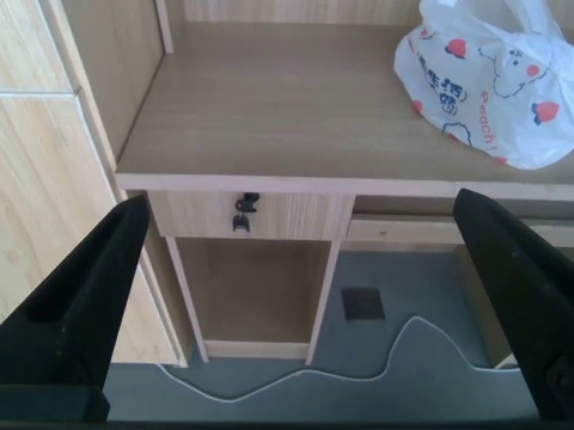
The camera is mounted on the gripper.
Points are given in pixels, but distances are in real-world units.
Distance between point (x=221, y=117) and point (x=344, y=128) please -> About 17.5 cm.
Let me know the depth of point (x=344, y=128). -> About 57.1 cm.
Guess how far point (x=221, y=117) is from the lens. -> About 57.1 cm.
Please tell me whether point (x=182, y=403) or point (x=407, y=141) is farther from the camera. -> Point (x=182, y=403).
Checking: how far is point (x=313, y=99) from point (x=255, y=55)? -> About 15.9 cm.
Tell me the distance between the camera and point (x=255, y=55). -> About 69.4 cm.
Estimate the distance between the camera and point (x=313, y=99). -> About 61.6 cm.
